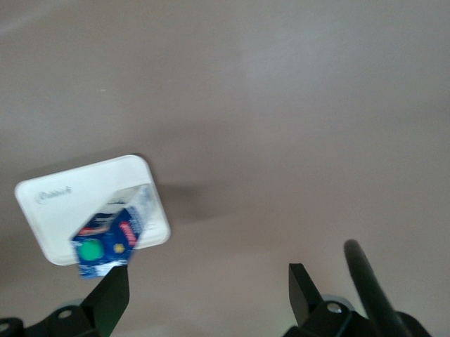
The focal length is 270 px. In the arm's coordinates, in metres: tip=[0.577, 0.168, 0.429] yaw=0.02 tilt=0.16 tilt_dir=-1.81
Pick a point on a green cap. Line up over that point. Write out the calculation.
Green cap: at (89, 250)
Spot straight below the gripper: (227, 143)
Offset right in the image ≈ -0.205 m
Offset up in the image ≈ -0.124 m
Image right, in the arm's axes = (cos(yaw), sin(yaw)) = (cos(0.02), sin(0.02)) = (1.000, 0.020)
Image up, in the arm's axes = (-sin(yaw), cos(yaw)) = (-0.020, 1.000)
Move = offset right · image right + offset up · image up = -0.205 · (1.000, 0.020) + (-0.124) · (-0.020, 1.000) = (-0.203, -0.128) m
New position = tip + move = (0.577, 0.168) + (-0.203, -0.128) = (0.374, 0.040) m
Distance to move = √((-0.203)² + (-0.128)²) = 0.240 m
Lined up already (within 0.02 m)? 0.240 ≥ 0.02, so no
